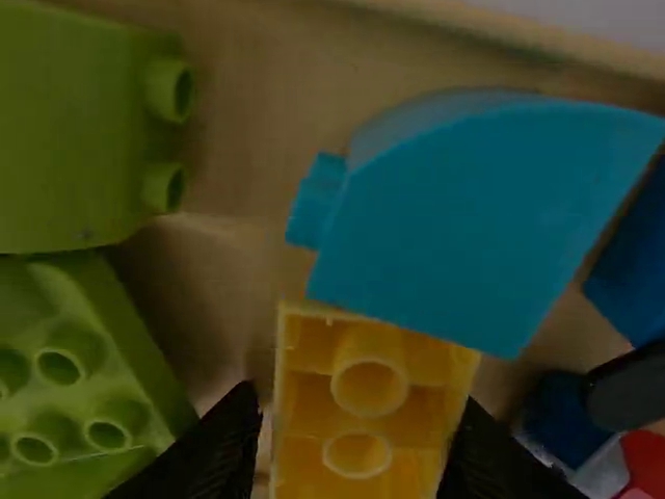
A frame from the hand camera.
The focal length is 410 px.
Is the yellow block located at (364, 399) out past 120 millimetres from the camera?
No.
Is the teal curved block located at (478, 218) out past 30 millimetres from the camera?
Yes.
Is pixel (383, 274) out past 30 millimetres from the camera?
Yes.
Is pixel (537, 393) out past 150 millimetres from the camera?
No.
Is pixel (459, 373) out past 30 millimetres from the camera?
Yes.
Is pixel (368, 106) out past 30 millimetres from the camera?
Yes.
